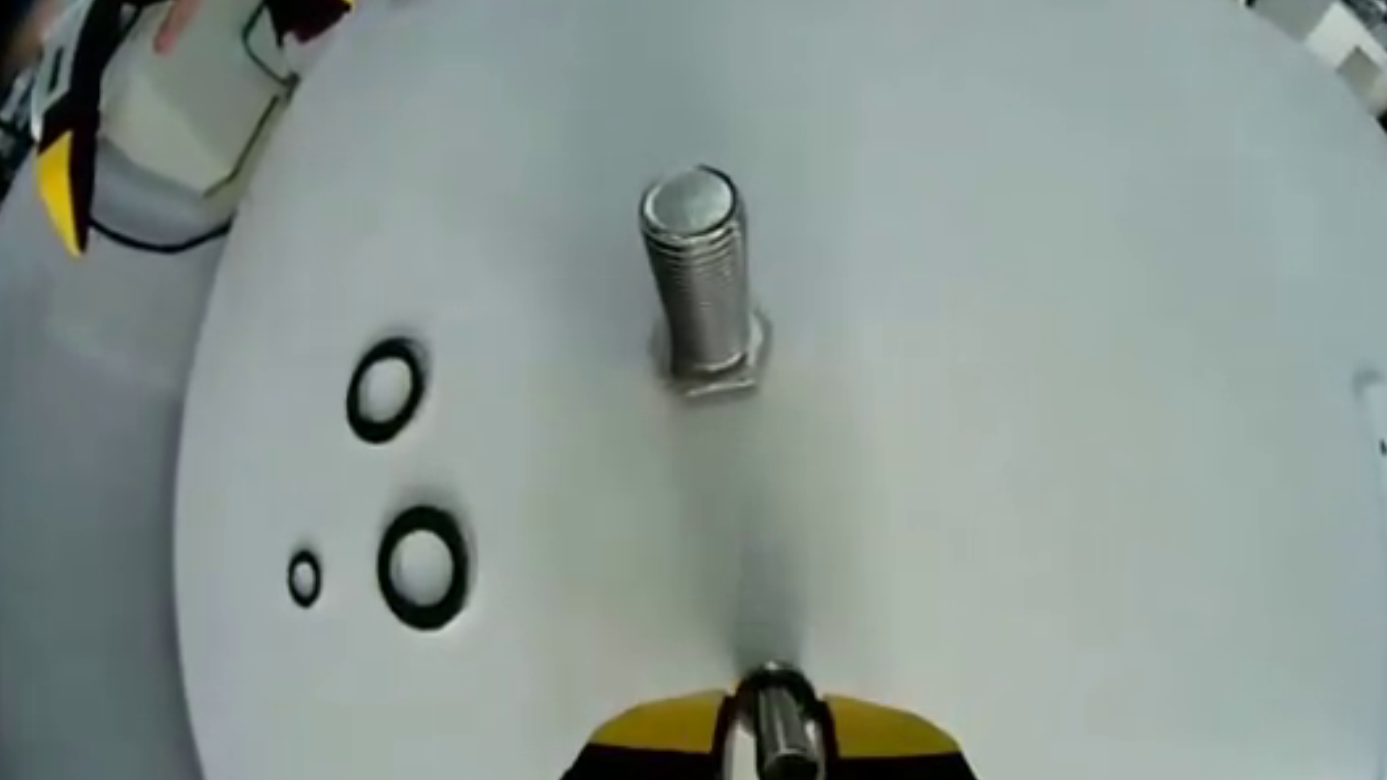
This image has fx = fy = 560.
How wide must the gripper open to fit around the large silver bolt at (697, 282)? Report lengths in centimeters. Something like 1.7cm.
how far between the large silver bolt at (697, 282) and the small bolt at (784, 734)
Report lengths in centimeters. I get 9.1cm.
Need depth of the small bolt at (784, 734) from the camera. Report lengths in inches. About 4.1in.
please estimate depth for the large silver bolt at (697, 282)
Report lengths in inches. The large silver bolt at (697, 282) sits about 4.0in away.
